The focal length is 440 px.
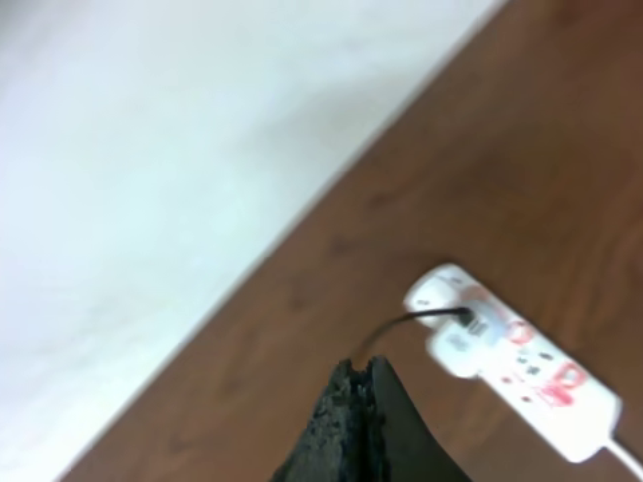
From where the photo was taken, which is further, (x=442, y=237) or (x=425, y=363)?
(x=442, y=237)

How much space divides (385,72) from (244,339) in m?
0.391

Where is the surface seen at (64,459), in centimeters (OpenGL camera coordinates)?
(-36.7, -31.5, -64.2)

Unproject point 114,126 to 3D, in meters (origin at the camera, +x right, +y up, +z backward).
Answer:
(-0.186, 0.104, -0.402)

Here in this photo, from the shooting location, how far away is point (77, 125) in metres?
0.385

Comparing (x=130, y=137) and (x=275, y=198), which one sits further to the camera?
(x=275, y=198)

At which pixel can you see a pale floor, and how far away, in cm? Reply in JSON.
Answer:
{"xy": [97, 174], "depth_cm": 42.0}

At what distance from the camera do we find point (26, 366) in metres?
0.507

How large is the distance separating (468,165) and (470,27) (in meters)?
0.198

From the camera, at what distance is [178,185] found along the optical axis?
0.471 metres

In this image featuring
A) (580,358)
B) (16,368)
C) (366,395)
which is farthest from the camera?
(16,368)

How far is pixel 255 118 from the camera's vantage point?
0.473m

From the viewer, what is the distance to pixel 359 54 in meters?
0.495

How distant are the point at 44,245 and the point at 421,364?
1.299 ft

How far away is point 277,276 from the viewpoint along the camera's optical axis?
0.604 meters

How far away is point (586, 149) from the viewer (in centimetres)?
45.9

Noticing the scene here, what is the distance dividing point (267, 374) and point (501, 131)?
0.418 m

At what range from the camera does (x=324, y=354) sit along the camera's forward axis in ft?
1.714
